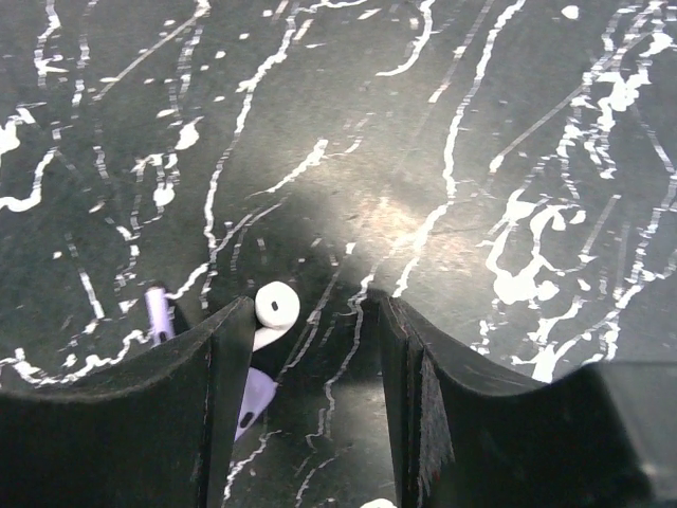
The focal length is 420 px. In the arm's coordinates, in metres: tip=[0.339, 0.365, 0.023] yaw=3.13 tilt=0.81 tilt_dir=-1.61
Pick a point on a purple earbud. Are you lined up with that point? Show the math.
Purple earbud: at (255, 397)
Where the gripper would land if lowered straight down: (316, 302)
Error right in the picture: about -0.022 m
Error up in the picture: about -0.032 m
Picture right, in the arm's axes = (cos(yaw), sin(yaw)) = (cos(3.13), sin(3.13)) = (-1.000, 0.012)
Picture up, in the arm's axes = (-sin(yaw), cos(yaw)) = (-0.012, -1.000)
Move = error right * picture right + error up * picture up = -0.022 * (-1.000, 0.012) + (-0.032) * (-0.012, -1.000) = (0.022, 0.032) m
Goal = tip + move = (0.339, 0.365) + (0.022, 0.032) = (0.361, 0.397) m
Distance to move = sqrt(0.022^2 + 0.032^2) = 0.039 m
Lined up (within 0.02 m)? 0.039 >= 0.02, so no
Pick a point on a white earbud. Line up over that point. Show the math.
White earbud: at (276, 307)
Where the gripper would land if lowered straight down: (316, 302)
Error right in the picture: about -0.014 m
Error up in the picture: about 0.000 m
Picture right, in the arm's axes = (cos(yaw), sin(yaw)) = (cos(3.13), sin(3.13)) = (-1.000, 0.012)
Picture up, in the arm's axes = (-sin(yaw), cos(yaw)) = (-0.012, -1.000)
Move = error right * picture right + error up * picture up = -0.014 * (-1.000, 0.012) + 0.000 * (-0.012, -1.000) = (0.014, 0.000) m
Goal = tip + move = (0.339, 0.365) + (0.014, 0.000) = (0.353, 0.365) m
Distance to move = sqrt(0.014^2 + 0.000^2) = 0.014 m
Lined up before moving (within 0.02 m)? 0.014 < 0.02, so yes
